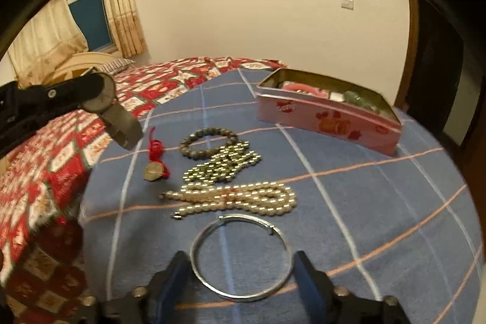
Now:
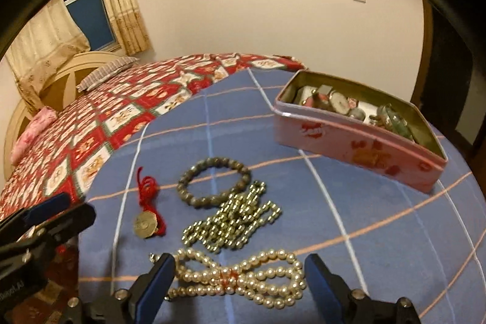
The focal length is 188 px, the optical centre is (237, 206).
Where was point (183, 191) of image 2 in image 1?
[184, 149]
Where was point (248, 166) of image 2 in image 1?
[236, 133]
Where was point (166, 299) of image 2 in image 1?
[168, 218]
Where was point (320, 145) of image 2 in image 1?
[292, 119]
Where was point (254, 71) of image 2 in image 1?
[243, 71]
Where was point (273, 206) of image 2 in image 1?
[254, 154]
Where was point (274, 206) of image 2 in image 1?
[255, 154]
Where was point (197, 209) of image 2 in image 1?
[195, 160]
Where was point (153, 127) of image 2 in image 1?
[157, 111]
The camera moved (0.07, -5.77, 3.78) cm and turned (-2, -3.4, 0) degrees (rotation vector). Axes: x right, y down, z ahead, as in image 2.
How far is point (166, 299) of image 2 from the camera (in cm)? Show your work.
Match in image 1: (168, 218)
Lens distortion: too large to triangulate
Estimated depth ≈ 10.8 cm
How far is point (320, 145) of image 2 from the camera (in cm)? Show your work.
Match in image 1: (292, 119)
Lens distortion: too large to triangulate
Estimated depth ≈ 16.1 cm
